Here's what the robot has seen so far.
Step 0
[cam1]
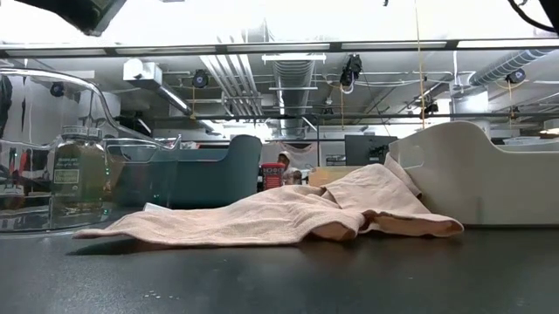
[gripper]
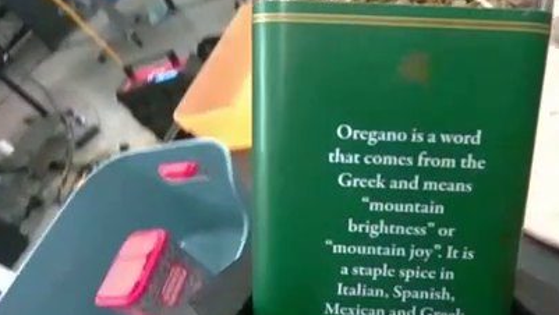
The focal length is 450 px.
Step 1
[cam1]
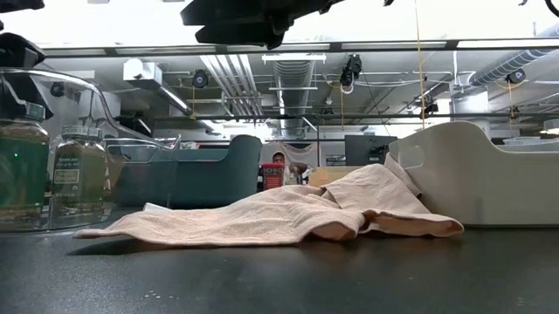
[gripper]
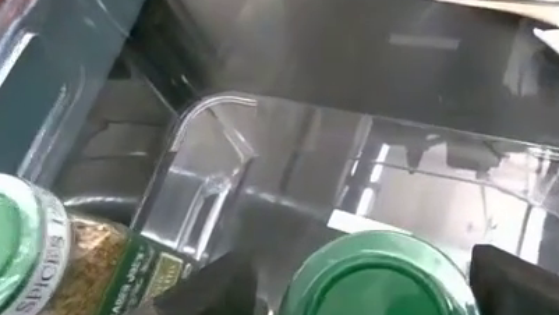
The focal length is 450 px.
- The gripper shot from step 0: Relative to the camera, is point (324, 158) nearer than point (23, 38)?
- Yes.
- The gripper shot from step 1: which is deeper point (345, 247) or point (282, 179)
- Point (282, 179).
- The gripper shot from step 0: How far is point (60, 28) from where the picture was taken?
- 4.60 meters.
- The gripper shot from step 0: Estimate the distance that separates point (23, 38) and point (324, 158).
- 5.63 meters.
